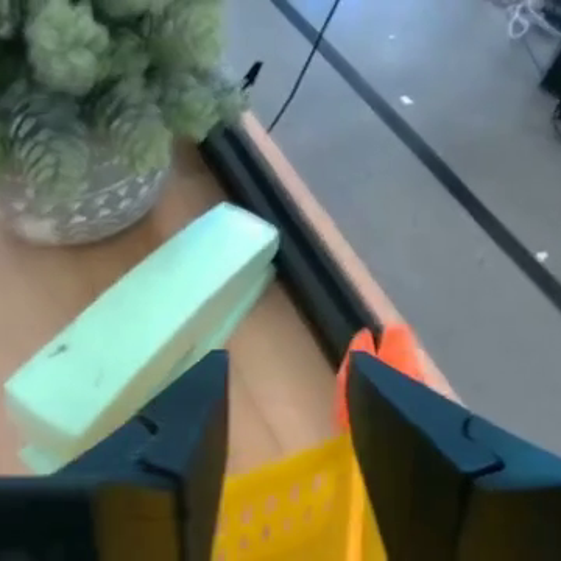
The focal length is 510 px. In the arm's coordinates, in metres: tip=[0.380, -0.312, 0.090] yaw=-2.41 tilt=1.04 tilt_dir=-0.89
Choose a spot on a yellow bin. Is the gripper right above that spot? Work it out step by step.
Yellow bin: at (296, 515)
Spot straight below the gripper: (254, 489)
Gap right in the image ≈ 0.008 m
Gap up in the image ≈ -0.018 m
Image right, in the arm's axes = (cos(yaw), sin(yaw)) = (cos(-2.41), sin(-2.41)) = (-0.744, -0.668)
Image up, in the arm's axes = (-sin(yaw), cos(yaw)) = (0.668, -0.744)
Move = gap right * image right + gap up * image up = 0.008 * (-0.744, -0.668) + (-0.018) * (0.668, -0.744) = (-0.018, 0.008) m
Goal = tip + move = (0.380, -0.312) + (-0.018, 0.008) = (0.362, -0.304) m
Length of the move = sqrt((-0.018)^2 + 0.008^2) = 0.01970 m
Lined up (within 0.02 m)? 0.01970 < 0.02, so yes
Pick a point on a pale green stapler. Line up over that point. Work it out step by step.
Pale green stapler: at (164, 317)
Spot straight below the gripper: (254, 489)
Gap right in the image ≈ -0.032 m
Gap up in the image ≈ 0.036 m
Image right, in the arm's axes = (cos(yaw), sin(yaw)) = (cos(-2.41), sin(-2.41)) = (-0.744, -0.668)
Image up, in the arm's axes = (-sin(yaw), cos(yaw)) = (0.668, -0.744)
Move = gap right * image right + gap up * image up = -0.032 * (-0.744, -0.668) + 0.036 * (0.668, -0.744) = (0.048, -0.005) m
Goal = tip + move = (0.380, -0.312) + (0.048, -0.005) = (0.428, -0.317) m
Length of the move = sqrt(0.048^2 + (-0.005)^2) = 0.048 m
Lined up before the move (within 0.02 m)? 0.048 >= 0.02, so no
